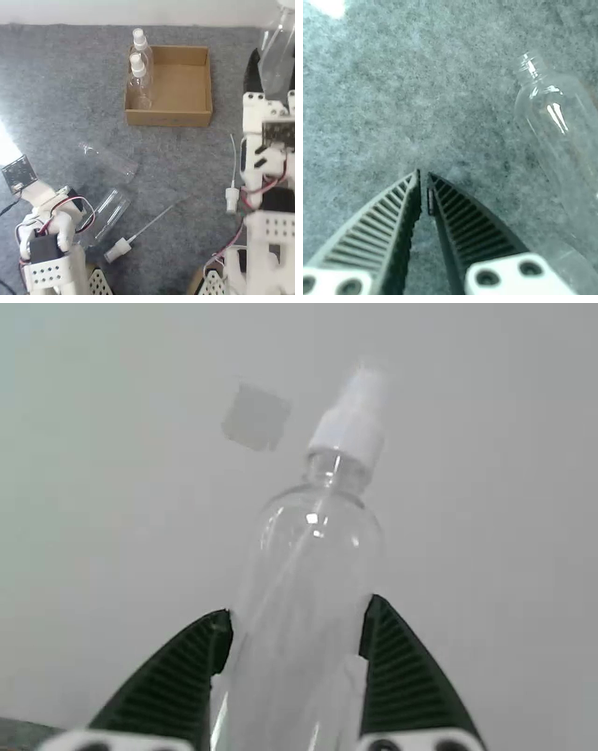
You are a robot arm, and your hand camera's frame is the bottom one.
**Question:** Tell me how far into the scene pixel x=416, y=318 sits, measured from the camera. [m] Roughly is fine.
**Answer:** 0.39 meters.

